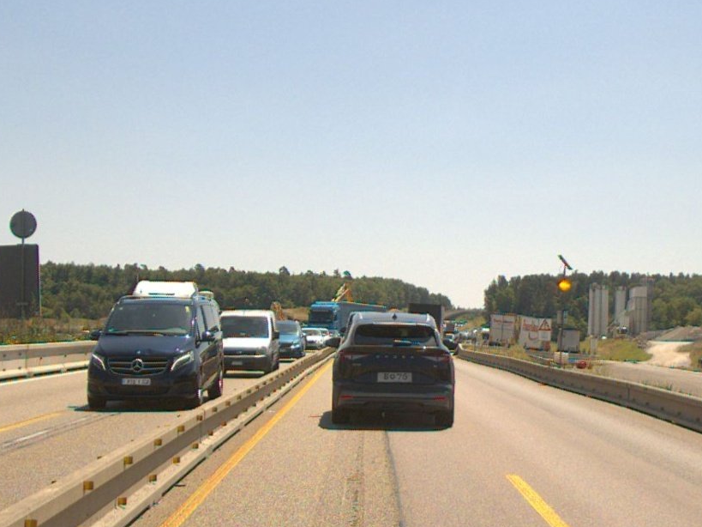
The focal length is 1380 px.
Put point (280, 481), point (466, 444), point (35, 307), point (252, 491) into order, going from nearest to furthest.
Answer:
1. point (252, 491)
2. point (280, 481)
3. point (466, 444)
4. point (35, 307)

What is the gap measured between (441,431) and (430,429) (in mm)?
330

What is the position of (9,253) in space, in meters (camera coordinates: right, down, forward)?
(-9.75, -0.26, 39.92)

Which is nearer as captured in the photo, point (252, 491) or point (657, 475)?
point (252, 491)

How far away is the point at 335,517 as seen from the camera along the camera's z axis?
10.6m

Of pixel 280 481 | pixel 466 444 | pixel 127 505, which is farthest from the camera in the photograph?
pixel 466 444

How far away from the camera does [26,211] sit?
40.0 meters

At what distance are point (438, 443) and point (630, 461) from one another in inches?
104

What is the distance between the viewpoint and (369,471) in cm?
1383

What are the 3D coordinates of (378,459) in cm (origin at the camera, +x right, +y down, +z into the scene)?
(30, 205, 1512)

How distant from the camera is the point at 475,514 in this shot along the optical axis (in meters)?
11.0

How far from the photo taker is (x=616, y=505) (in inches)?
464

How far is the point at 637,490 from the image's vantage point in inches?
511

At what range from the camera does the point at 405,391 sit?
749 inches

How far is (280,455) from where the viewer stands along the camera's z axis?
15561mm

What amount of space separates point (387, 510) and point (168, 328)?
16.3 meters

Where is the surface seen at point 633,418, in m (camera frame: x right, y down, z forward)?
(4.96, 2.59, 24.12)

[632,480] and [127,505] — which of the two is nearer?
[127,505]

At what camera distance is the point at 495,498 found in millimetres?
11977

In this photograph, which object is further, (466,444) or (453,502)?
(466,444)

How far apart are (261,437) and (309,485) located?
5.38 metres

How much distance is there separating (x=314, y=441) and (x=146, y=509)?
7.00m

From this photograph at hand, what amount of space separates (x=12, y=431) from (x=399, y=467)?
6.93 meters
